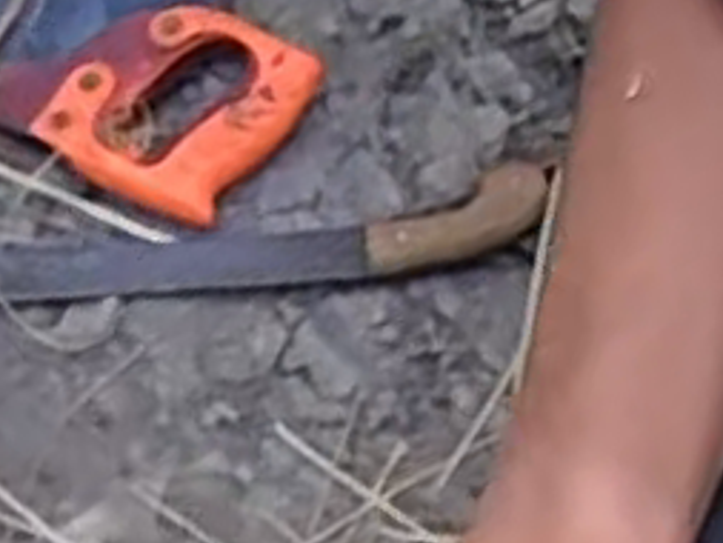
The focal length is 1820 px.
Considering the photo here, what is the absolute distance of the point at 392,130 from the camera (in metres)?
0.930

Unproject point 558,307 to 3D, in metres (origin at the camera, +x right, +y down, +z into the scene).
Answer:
(0.045, 0.008, 0.410)

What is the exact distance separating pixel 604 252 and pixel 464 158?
1.653 feet

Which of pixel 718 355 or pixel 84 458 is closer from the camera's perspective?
pixel 718 355

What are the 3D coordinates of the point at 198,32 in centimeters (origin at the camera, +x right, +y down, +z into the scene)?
(-8.4, -12.3, 94.2)

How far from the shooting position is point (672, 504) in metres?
0.390

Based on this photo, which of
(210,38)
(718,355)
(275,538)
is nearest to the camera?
(718,355)

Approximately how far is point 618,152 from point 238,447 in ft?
1.582

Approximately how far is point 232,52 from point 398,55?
86 millimetres

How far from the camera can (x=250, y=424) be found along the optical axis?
0.880 meters

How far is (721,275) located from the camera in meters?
0.409

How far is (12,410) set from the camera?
0.888 meters

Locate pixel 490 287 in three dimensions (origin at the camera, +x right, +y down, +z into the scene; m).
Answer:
(0.063, 0.008, 0.882)

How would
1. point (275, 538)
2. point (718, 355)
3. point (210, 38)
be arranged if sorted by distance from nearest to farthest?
point (718, 355), point (275, 538), point (210, 38)

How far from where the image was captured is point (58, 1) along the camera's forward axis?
3.168 feet

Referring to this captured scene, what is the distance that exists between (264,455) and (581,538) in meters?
0.508

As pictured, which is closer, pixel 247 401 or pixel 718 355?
pixel 718 355

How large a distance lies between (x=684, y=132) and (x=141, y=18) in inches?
22.62

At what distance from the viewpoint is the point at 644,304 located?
403 millimetres

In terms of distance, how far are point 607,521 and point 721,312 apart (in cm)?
6.0

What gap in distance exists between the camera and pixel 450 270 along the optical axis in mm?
886

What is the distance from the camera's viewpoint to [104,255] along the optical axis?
0.905 metres

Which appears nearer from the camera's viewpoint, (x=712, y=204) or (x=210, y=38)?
(x=712, y=204)
